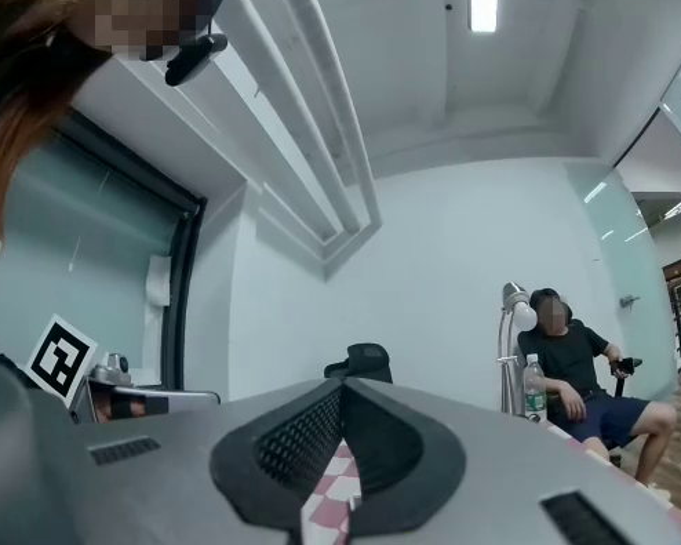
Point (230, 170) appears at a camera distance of 0.79 meters.
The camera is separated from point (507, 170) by 1.51 meters.
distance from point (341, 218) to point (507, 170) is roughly 1.63 meters
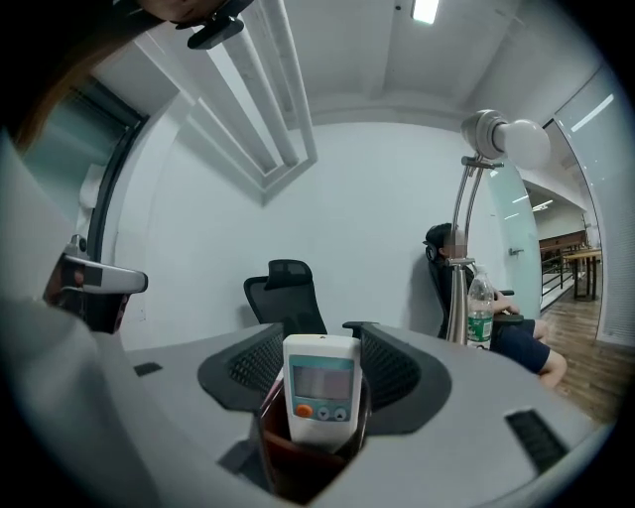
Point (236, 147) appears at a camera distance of 0.89 meters.
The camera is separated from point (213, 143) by 0.67 meters.
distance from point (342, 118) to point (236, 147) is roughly 1.36 meters
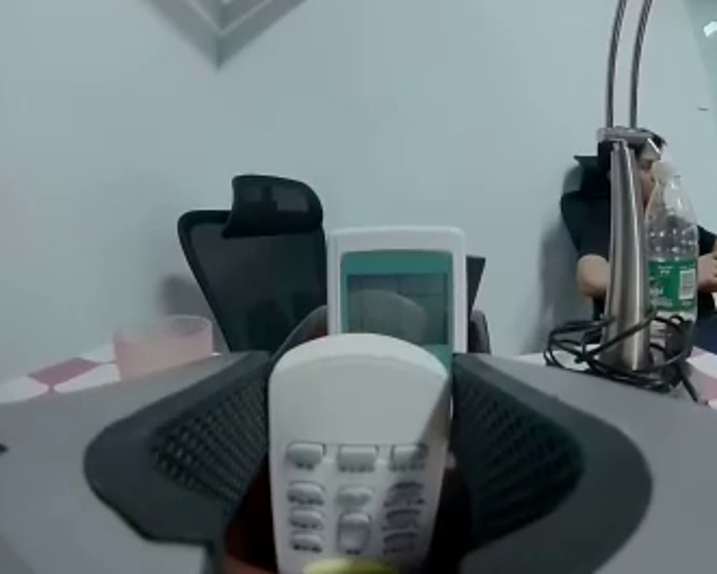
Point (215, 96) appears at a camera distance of 1.09 meters.
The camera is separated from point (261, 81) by 1.07 meters.
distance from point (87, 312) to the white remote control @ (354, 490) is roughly 0.82 meters
